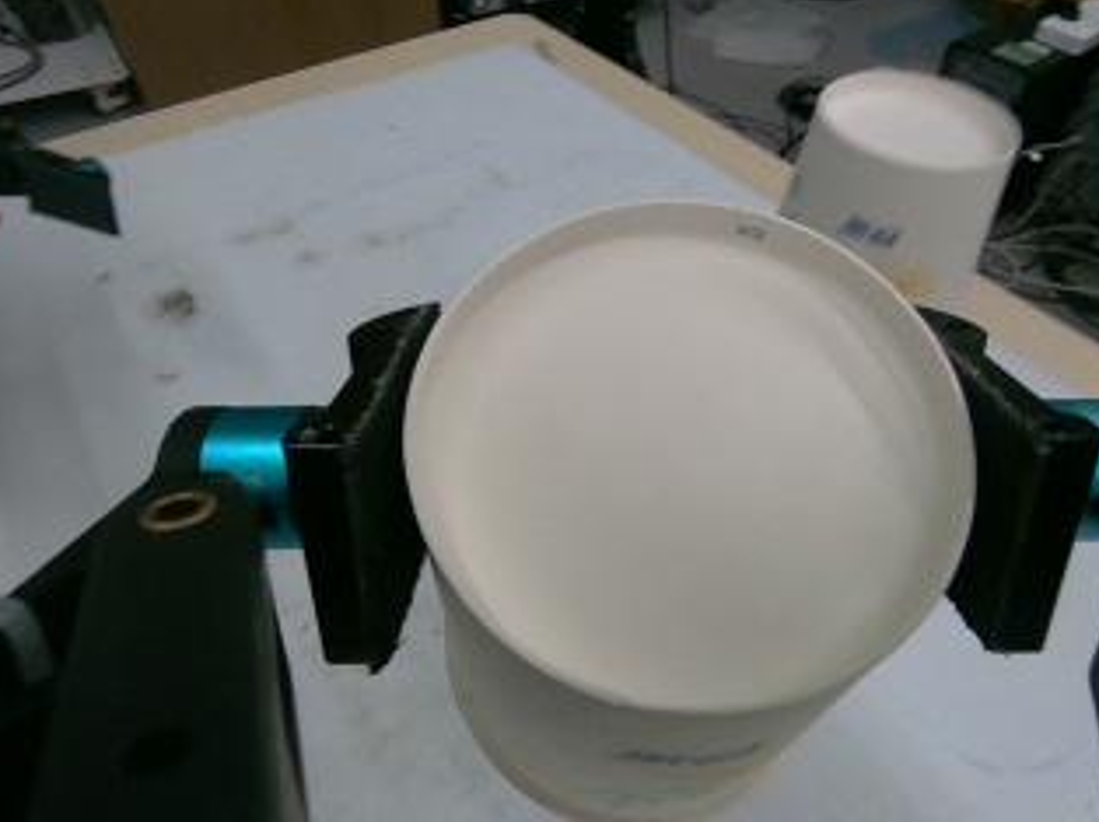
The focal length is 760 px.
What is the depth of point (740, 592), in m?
0.080
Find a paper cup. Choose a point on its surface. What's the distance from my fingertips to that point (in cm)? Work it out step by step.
Where the fingertips would meet: at (658, 445), depth ≈ 11.2 cm
Paper cup: at (911, 148), depth ≈ 20.2 cm
Ahead = object depth - fingertip depth = 20.2 - 11.2 = 9.0 cm
Right of the fingertips ≈ 7.5 cm
Down from the fingertips ≈ -7.4 cm
Total distance = √(ahead² + right² + down²) = √(9.0² + 7.5² + (-7.4)²) = 13.9 cm
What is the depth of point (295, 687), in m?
0.273
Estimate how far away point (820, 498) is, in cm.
8.4
